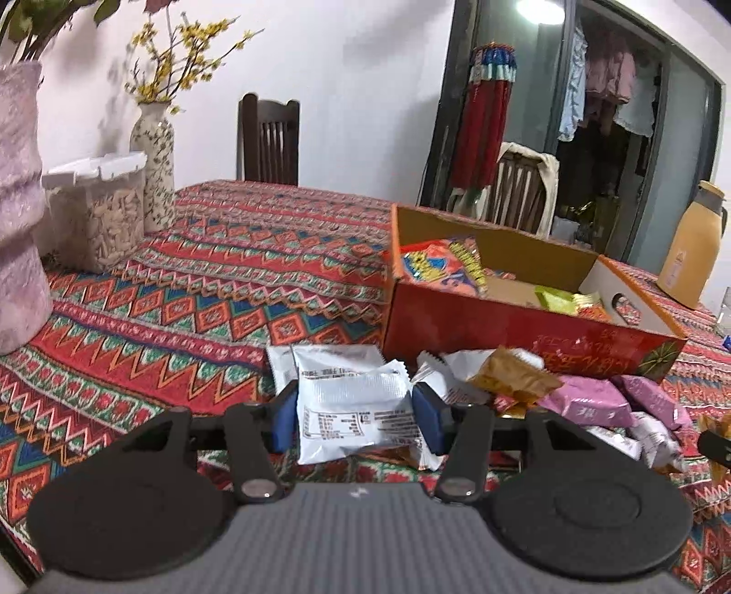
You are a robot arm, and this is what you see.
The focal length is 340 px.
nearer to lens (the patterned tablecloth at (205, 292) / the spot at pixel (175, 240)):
The patterned tablecloth at (205, 292)
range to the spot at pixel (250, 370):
23.1 centimeters
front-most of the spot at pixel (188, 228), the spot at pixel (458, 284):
The spot at pixel (458, 284)
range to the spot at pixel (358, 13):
142.6 centimeters
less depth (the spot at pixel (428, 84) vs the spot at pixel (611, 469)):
The spot at pixel (611, 469)
